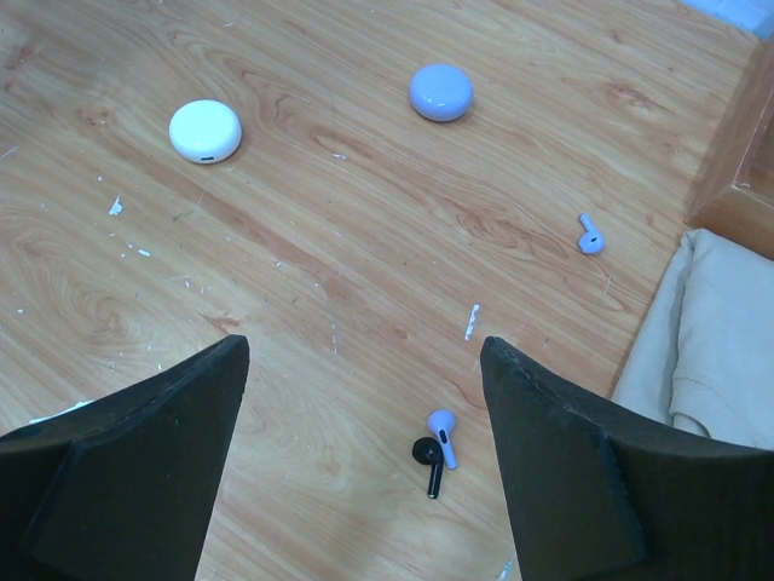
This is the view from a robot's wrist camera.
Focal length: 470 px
<question>Would a gripper nudging the white case @ [204, 131] straight to the image's closest side edge push it left or right?</question>
<answer>left</answer>
<question>To slide the white case @ [204, 131] to the horizontal centre of the photo, which way should it move, left or right?</question>
<answer>right</answer>
